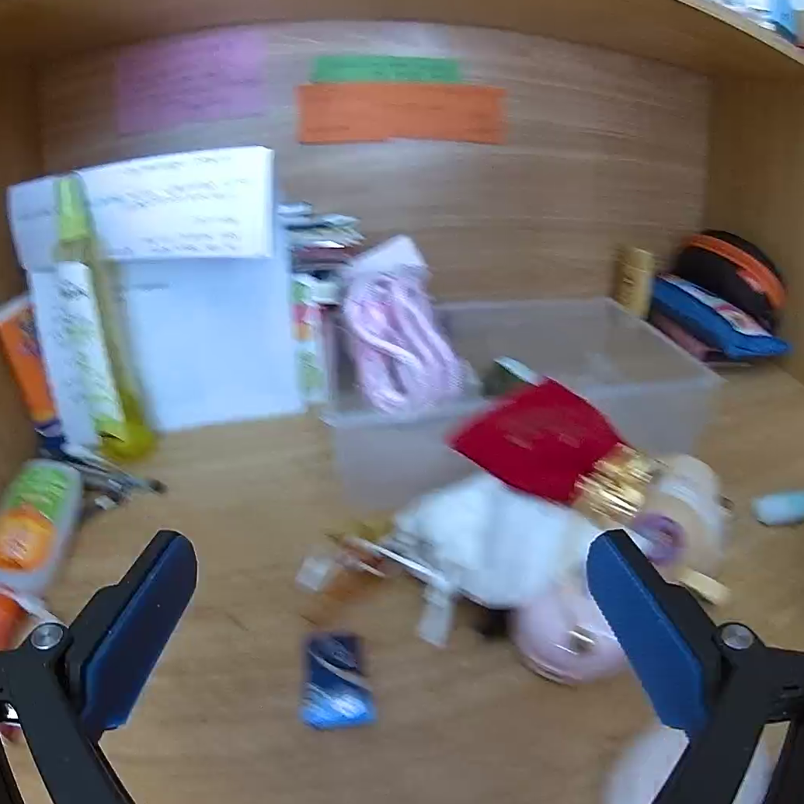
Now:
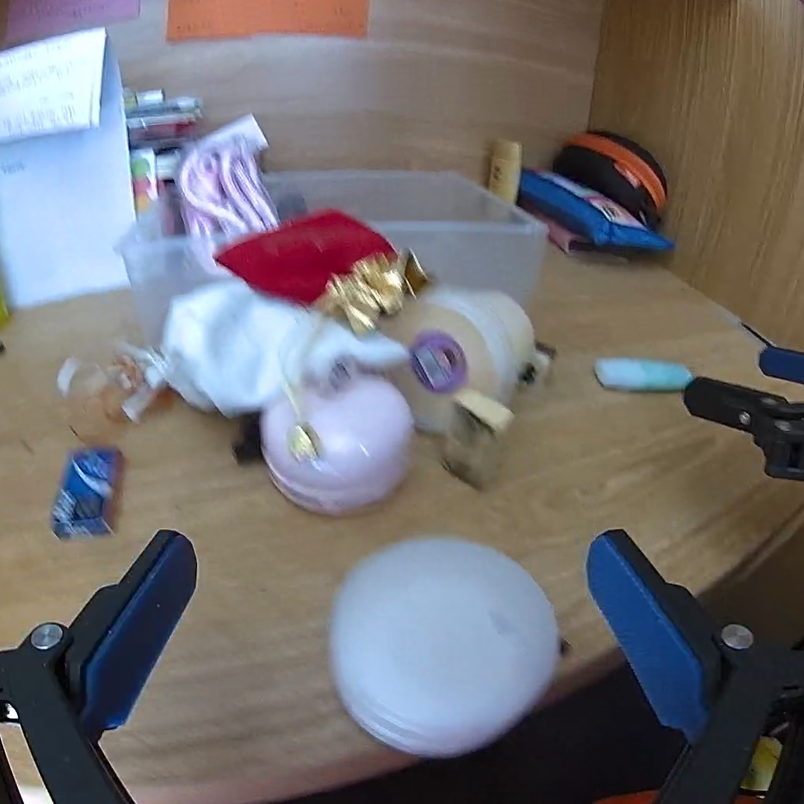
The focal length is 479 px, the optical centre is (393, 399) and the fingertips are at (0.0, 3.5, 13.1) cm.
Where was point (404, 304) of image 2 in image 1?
[644, 499]
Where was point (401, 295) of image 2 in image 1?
[642, 492]
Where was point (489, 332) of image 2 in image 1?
[704, 513]
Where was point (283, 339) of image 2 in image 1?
[544, 541]
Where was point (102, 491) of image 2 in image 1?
[356, 682]
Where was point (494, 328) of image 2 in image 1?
[705, 506]
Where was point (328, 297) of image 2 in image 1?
[583, 498]
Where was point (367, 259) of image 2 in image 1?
[611, 456]
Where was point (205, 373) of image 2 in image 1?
[480, 580]
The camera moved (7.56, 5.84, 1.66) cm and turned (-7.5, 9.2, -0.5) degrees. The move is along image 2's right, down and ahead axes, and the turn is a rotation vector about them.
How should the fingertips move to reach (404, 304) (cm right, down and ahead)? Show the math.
Same point in image 1: (644, 499)
Lens distortion: too large to triangulate
Depth by eye ≈ 20.3 cm
Right of the camera = (x - centre x) * depth / focal length = (404 - 393) * 20.3 / 479 = 0.5 cm
Down from the camera = (y - centre y) * depth / focal length = (304 - 399) * 20.3 / 479 = -4.0 cm
From the fingertips = (right, down, depth) - fingertips = (0.5, -4.0, 20.3) - (0.0, 3.5, 13.1) = (0.5, -7.5, 7.2) cm
Would the fingertips close on that exact spot? no
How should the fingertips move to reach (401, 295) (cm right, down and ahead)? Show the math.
Same point in image 1: (642, 492)
Lens distortion: too large to triangulate
Depth by eye ≈ 19.7 cm
Right of the camera = (x - centre x) * depth / focal length = (401 - 393) * 19.7 / 479 = 0.3 cm
Down from the camera = (y - centre y) * depth / focal length = (295 - 399) * 19.7 / 479 = -4.3 cm
From the fingertips = (right, down, depth) - fingertips = (0.3, -4.3, 19.7) - (0.0, 3.5, 13.1) = (0.3, -7.8, 6.6) cm
Would the fingertips close on that exact spot? no
